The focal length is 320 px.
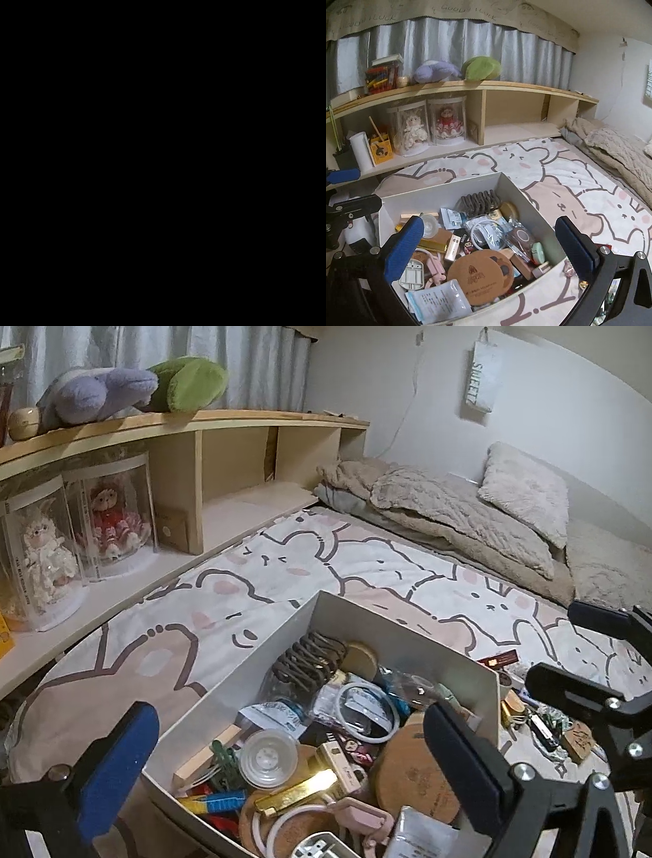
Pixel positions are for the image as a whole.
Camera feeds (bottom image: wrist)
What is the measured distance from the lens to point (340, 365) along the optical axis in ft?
3.894

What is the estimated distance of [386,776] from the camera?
0.802ft

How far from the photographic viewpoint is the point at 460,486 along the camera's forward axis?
1039mm

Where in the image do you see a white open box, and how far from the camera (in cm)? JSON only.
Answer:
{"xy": [457, 657], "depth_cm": 36.8}

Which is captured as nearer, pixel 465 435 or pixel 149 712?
pixel 149 712

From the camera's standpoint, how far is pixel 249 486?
1077 mm

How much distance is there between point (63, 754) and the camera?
0.744 ft

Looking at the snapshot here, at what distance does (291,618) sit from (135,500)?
0.403 meters

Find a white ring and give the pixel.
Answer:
(362, 708)

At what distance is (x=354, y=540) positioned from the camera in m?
0.854

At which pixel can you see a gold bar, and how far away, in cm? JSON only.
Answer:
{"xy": [297, 791], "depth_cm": 22.9}

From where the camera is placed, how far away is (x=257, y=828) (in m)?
0.201

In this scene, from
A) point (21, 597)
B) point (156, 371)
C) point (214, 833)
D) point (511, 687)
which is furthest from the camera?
point (511, 687)

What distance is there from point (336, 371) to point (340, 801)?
5.054ft

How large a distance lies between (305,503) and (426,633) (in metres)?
0.586

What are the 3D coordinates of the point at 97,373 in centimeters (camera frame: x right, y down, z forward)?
(-26.1, -27.5, 24.2)

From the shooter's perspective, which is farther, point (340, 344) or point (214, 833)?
point (340, 344)

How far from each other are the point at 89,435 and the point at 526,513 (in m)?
1.199

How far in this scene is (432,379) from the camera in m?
1.075

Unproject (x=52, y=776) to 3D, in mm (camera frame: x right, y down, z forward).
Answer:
(-71, 48, 49)
